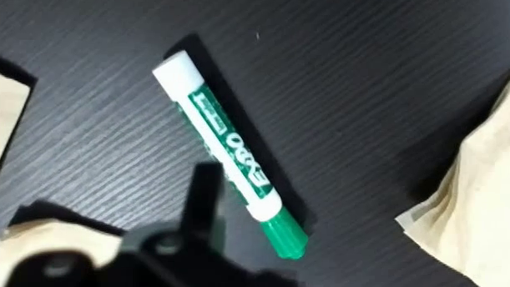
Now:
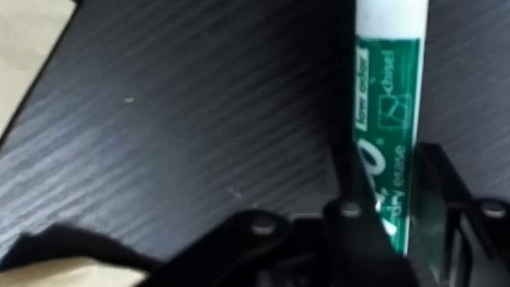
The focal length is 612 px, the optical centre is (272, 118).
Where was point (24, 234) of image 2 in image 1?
[21, 206]
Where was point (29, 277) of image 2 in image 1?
[24, 229]
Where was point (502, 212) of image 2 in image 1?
on the gripper
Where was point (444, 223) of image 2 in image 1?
on the gripper
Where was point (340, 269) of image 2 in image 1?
on the gripper
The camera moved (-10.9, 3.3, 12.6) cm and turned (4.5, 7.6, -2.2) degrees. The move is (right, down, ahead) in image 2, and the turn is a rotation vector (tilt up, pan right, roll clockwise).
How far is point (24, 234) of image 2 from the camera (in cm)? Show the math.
Match in image 1: (21, 206)
Lens distortion: small
Without the rotation = (21, 206) rotated by (-4.5, -7.6, 2.2) degrees = (-89, 251)
Parallax in x = -89 − 24 = -113 px
Pixels from centre = -89 − 272 = -361 px
Depth = (focal length × move right − pixels from centre × move ahead) / parallax = (612 × (-10.9) − (-361) × 12.6) / (-113) = (-6670.8 − (-4548.6)) / (-113) = -2122.2 / (-113) = 18.8 cm
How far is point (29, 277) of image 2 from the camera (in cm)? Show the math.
Match in image 1: (24, 229)
Lens distortion: small
Without the rotation = (24, 229) rotated by (-4.5, -7.6, 2.2) degrees = (-88, 277)
Parallax in x = -88 − 29 = -117 px
Pixels from centre = -88 − 272 = -360 px
Depth = (focal length × move right − pixels from centre × move ahead) / parallax = (612 × (-10.9) − (-360) × 12.6) / (-117) = (-6670.8 − (-4536)) / (-117) = -2134.8 / (-117) = 18.2 cm
